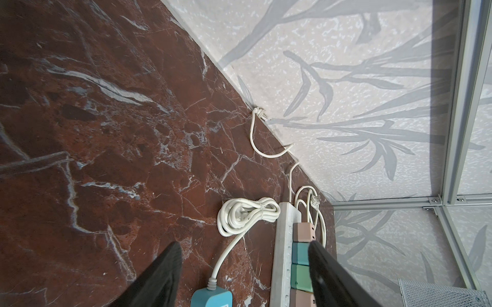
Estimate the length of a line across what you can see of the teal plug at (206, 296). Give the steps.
Actual size ≈ 5.6 cm
Edge pixels: (192, 296), (232, 296)
Size in the image = 232 − 192 = 40 px
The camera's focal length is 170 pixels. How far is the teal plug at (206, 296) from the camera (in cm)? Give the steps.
Depth = focal length × actual size ÷ size in the image = 170 × 5.6 ÷ 40 = 23.8 cm
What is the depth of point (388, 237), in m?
0.698
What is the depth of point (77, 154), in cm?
17.6
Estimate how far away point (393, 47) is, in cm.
32.4
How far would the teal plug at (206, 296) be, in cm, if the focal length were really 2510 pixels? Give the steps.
Depth = focal length × actual size ÷ size in the image = 2510 × 5.6 ÷ 40 = 351.4 cm
